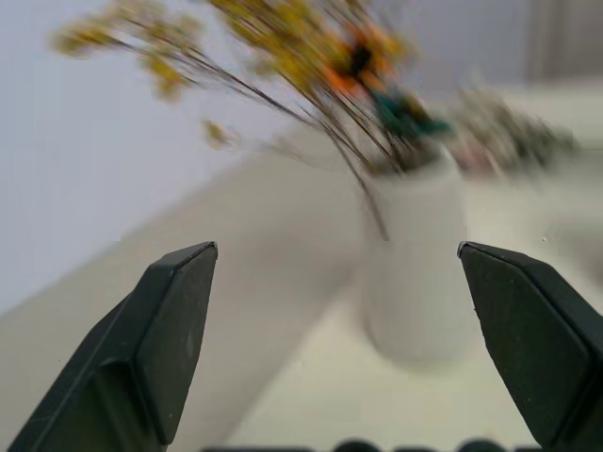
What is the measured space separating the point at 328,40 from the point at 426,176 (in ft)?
0.293

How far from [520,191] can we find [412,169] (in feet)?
0.923

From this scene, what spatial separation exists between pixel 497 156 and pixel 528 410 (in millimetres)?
428

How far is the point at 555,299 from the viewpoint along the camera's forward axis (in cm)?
6.8

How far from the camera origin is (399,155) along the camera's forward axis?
8.14 inches

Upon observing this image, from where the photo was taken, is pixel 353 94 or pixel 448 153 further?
pixel 448 153

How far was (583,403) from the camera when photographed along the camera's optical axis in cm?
6.1

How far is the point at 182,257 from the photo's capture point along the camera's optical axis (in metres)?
0.086

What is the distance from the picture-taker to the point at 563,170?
43.1 centimetres

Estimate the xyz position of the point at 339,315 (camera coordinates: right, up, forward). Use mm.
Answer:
(34, -80, 330)

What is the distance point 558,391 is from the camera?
0.065 meters

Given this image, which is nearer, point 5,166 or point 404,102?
point 404,102

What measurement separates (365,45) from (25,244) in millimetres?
497

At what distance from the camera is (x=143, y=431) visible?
0.066 metres

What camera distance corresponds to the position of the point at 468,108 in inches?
18.90

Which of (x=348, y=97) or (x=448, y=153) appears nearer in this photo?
(x=348, y=97)

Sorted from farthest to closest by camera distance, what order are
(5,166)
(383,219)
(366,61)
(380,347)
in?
(5,166), (380,347), (383,219), (366,61)

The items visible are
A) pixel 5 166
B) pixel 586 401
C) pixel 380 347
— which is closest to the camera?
pixel 586 401

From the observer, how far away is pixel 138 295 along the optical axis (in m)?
0.070

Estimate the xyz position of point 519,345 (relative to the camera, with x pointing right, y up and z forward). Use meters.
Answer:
(0.046, -0.025, 0.077)

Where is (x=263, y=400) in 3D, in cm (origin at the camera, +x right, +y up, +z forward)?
(-2.9, -13.2, 27.9)

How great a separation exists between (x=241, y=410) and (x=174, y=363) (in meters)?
0.236
